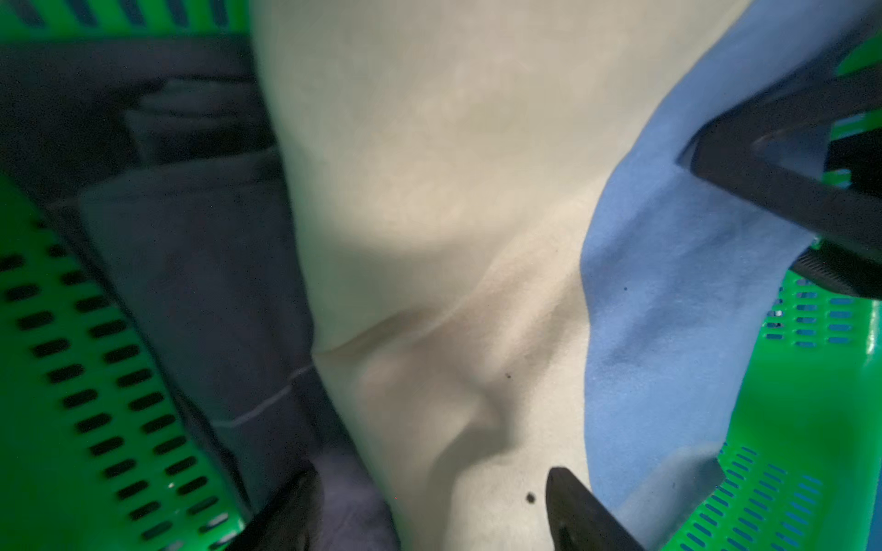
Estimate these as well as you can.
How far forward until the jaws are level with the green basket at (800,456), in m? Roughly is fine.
approx. 0.05 meters

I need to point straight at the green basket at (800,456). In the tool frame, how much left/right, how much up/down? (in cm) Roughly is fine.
20 centimeters right and 7 centimeters down

